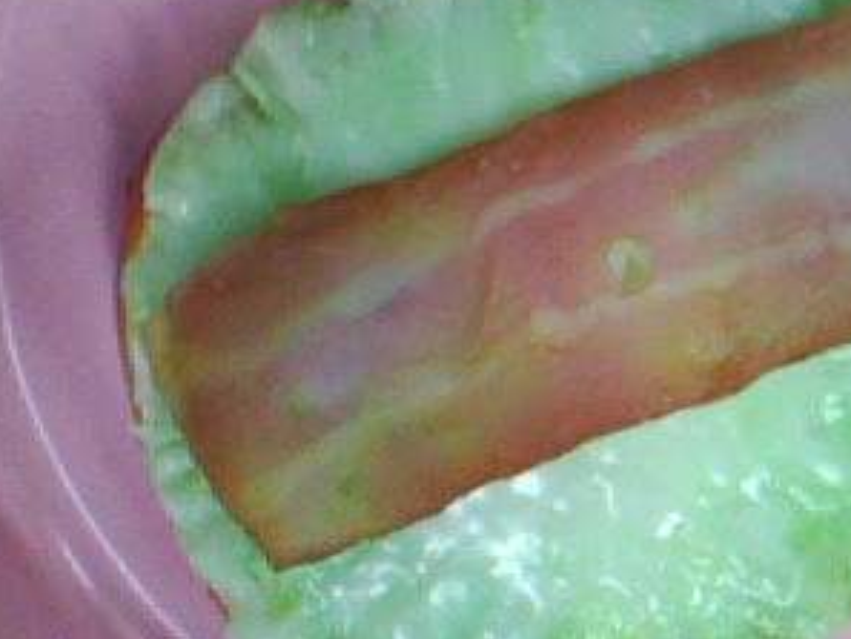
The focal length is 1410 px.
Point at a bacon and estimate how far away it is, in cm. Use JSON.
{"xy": [786, 196], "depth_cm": 17.1}
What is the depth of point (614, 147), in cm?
17.1
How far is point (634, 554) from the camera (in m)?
0.190
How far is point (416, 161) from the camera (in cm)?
17.5
